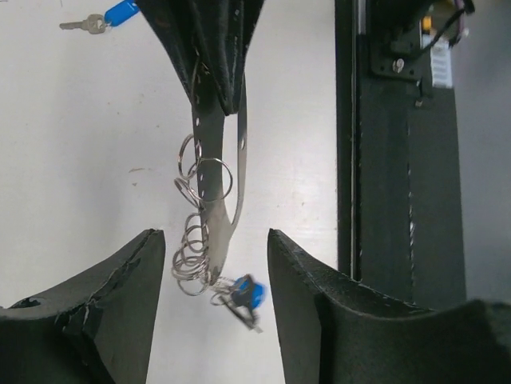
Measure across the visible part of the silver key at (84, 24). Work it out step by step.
Physical size ≈ 5.4 cm
Edge pixels: (60, 24), (105, 24)
Apparent size = 105 − 60 = 45 px
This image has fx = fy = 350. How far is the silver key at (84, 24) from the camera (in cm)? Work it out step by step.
Distance from the camera = focal length × physical size ÷ apparent size = 350 × 5.4 ÷ 45 = 42.0 cm
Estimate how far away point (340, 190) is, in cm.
40.8
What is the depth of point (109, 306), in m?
0.078
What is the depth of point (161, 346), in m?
0.354
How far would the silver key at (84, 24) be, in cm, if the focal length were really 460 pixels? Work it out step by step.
Distance from the camera = focal length × physical size ÷ apparent size = 460 × 5.4 ÷ 45 = 55.2 cm
